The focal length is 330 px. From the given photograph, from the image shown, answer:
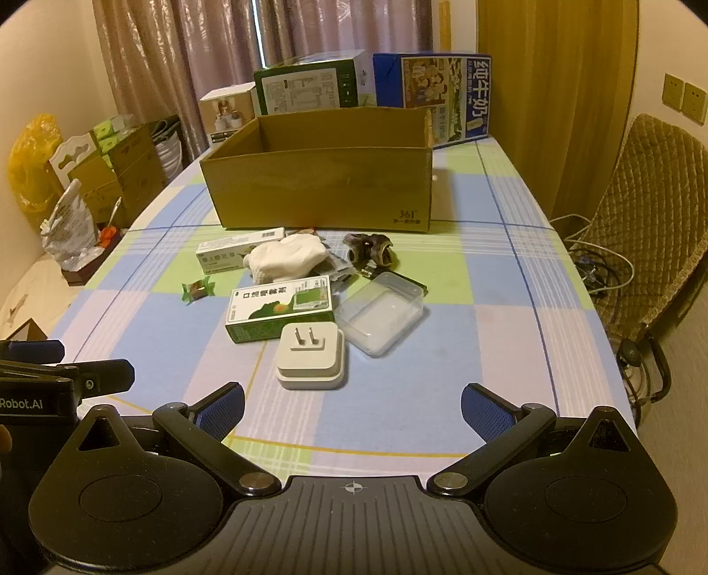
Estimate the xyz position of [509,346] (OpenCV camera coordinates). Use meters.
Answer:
(0.165, 0.043, 0.320)

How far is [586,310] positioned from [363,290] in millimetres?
282

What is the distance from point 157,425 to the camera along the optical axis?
0.245 feet

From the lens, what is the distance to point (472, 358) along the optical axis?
1.036 ft

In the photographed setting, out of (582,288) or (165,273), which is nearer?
(582,288)

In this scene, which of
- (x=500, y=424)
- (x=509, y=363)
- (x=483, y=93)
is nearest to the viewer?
(x=500, y=424)

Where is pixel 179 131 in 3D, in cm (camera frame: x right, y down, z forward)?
(-96.2, -96.7, 147.8)

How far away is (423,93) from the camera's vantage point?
56.9 centimetres

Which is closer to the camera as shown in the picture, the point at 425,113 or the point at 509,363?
the point at 509,363

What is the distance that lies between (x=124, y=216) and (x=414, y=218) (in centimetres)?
127.9

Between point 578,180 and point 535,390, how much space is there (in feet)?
2.94

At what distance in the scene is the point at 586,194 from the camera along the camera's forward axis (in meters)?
0.84

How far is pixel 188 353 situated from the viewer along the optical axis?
34.8 cm

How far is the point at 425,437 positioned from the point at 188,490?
9.76 inches

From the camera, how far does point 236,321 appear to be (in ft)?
1.10

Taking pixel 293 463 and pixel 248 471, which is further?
pixel 293 463

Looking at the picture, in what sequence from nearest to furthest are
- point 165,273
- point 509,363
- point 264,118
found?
point 509,363 < point 165,273 < point 264,118

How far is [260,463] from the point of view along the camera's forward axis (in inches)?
10.15

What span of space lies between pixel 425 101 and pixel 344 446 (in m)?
0.65

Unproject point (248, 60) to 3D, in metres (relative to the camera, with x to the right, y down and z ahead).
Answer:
(-0.525, -1.231, 1.273)

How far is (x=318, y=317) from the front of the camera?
340 millimetres

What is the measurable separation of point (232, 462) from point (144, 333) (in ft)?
1.31

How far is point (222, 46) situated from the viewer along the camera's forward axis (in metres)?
1.21
